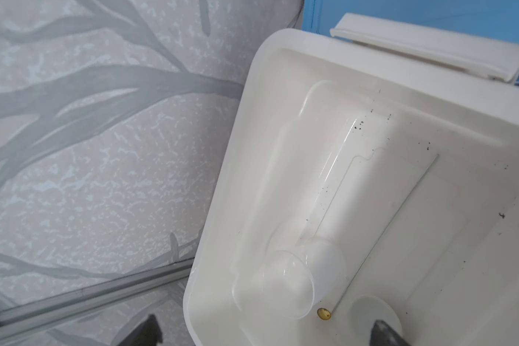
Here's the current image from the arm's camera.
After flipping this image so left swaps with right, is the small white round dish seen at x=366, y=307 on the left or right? left
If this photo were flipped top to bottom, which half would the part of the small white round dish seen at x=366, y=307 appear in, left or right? right
